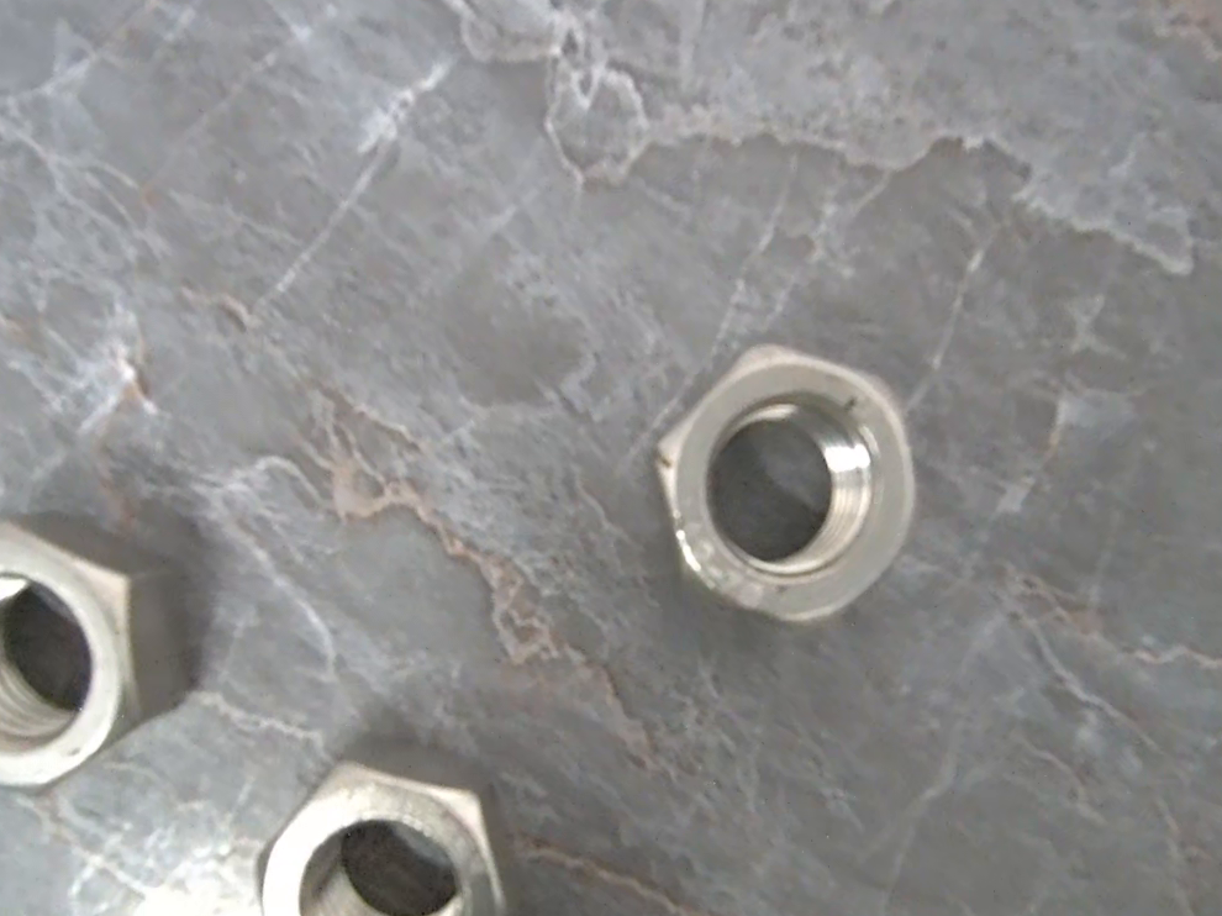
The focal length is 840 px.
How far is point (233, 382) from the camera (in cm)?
8.6
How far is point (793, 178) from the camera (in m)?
0.084
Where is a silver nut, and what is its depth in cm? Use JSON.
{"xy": [795, 552], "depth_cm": 8.8}
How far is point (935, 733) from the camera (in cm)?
9.0
